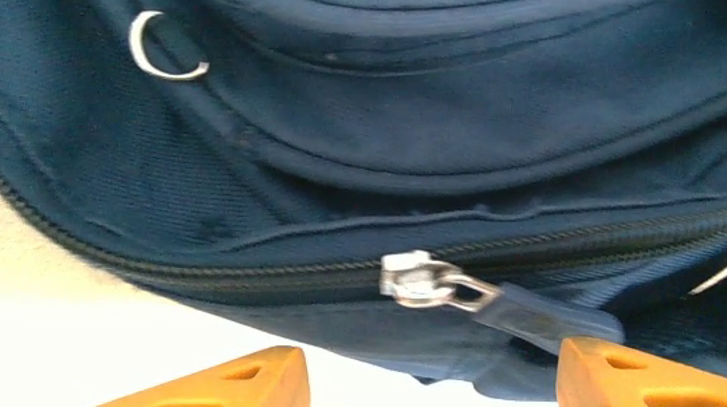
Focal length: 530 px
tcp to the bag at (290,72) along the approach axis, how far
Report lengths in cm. 3.3 cm
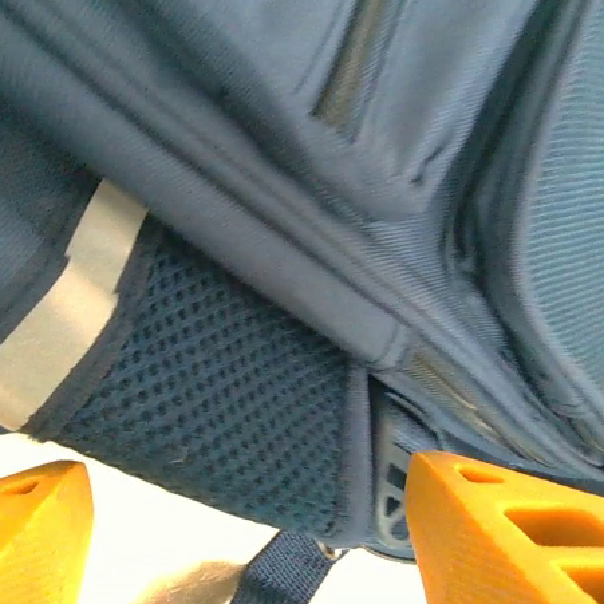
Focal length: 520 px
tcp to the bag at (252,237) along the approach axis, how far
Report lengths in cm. 2.3 cm
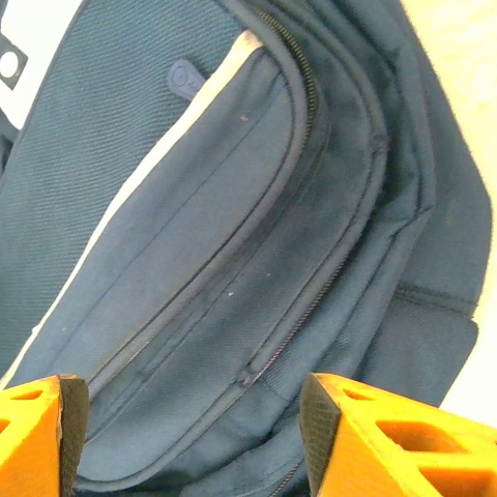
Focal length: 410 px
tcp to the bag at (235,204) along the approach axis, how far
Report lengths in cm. 8.1 cm
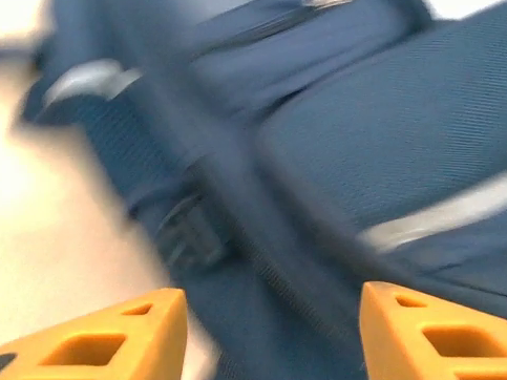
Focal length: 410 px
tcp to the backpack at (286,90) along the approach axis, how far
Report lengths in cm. 12.2 cm
